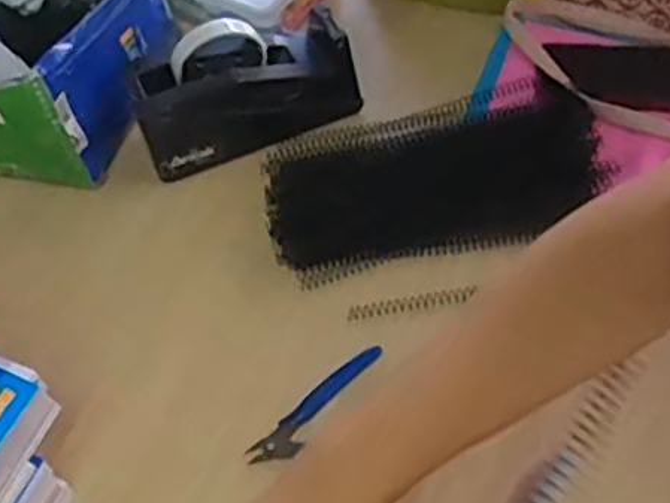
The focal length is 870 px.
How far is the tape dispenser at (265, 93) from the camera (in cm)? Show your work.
Endpoints: (139, 127), (352, 56)
Physical size ≈ 20.9 cm
Size in pixels = √((352 - 139)² + (127 - 56)²) = 225 px
Depth = focal length · physical size / size in pixels = 870 · 20.9 / 225 = 80.8 cm
